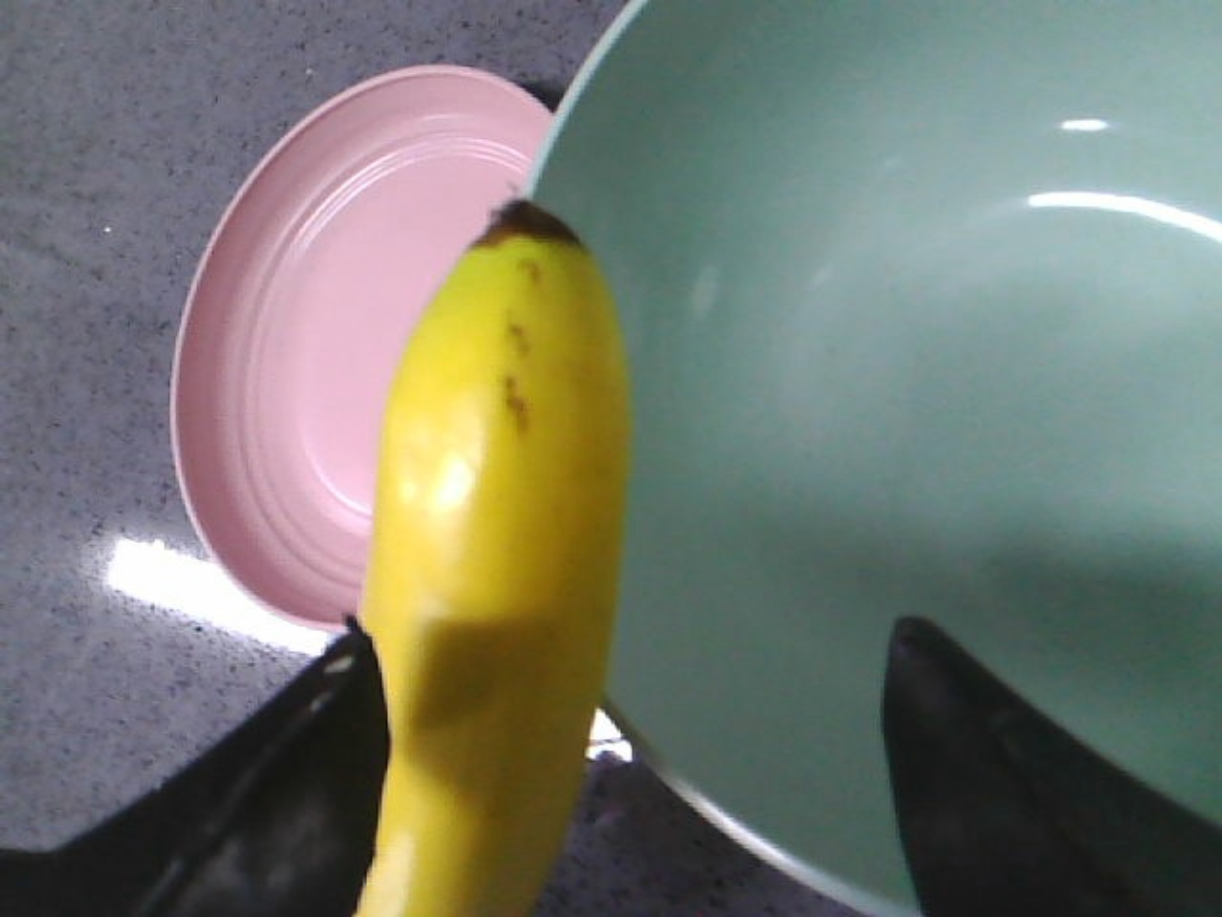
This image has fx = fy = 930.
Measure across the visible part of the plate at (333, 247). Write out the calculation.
Physical size ~ 19.5 cm
Edge pixels: (226, 567), (425, 66)
Size in the image = sqrt((425 - 226)**2 + (567 - 66)**2) = 539 px
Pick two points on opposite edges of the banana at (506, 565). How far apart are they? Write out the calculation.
Physical size ~ 3.6 cm
Edge pixels: (371, 550), (618, 578)
Size in the image = sqrt((618 - 371)**2 + (578 - 550)**2) = 249 px
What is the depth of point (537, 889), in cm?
14.6
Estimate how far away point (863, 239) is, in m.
0.244
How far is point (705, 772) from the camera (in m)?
0.171
